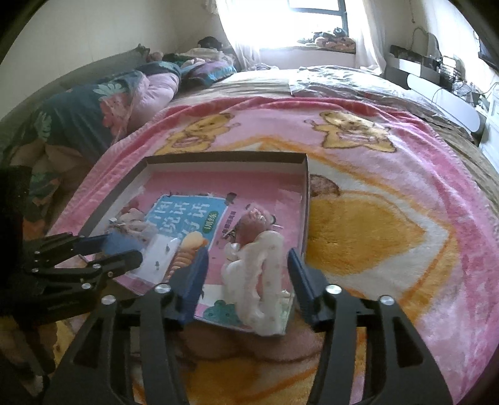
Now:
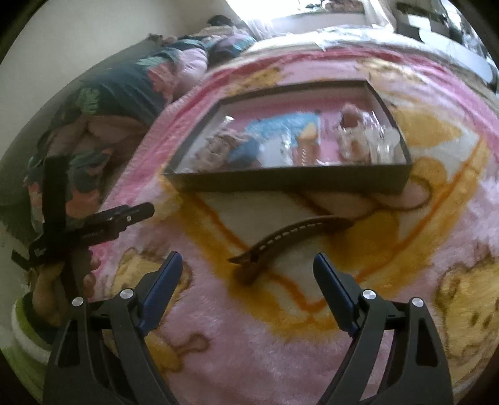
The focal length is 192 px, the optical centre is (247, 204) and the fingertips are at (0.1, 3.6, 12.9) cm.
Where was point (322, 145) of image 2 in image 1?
[210, 253]
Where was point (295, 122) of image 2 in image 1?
[198, 211]
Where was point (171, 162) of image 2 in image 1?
[87, 225]
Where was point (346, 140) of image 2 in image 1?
[227, 264]
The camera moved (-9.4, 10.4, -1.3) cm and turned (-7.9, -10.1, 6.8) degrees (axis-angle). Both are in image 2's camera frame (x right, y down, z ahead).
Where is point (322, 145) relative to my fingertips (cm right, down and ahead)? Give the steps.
Same point in image 1: (210, 253)
Lens distortion: too large to triangulate
Depth ≈ 22.2 cm
Right of the camera ≈ 9.5 cm
Down from the camera ≈ -7.5 cm
Offset = (right, down, depth) - fingertips = (9.5, -7.5, 22.2) - (0.1, 3.6, 12.9) = (9.4, -11.1, 9.3) cm
Would closing now pinch that exact spot? no
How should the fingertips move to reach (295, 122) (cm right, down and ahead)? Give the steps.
Same point in image 1: (198, 211)
Lens distortion: too large to triangulate
Depth ≈ 26.8 cm
Right of the camera ≈ 7.4 cm
Down from the camera ≈ -12.6 cm
Offset = (right, down, depth) - fingertips = (7.4, -12.6, 26.8) - (0.1, 3.6, 12.9) = (7.3, -16.2, 13.9) cm
Would closing now pinch that exact spot? no
